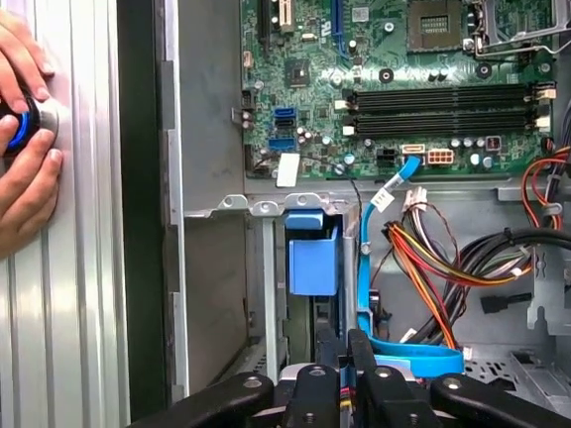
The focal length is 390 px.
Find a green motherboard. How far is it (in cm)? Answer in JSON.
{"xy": [355, 86], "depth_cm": 31.8}
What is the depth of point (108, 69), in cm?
36.9
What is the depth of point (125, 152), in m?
0.18
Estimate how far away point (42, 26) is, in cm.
37.6
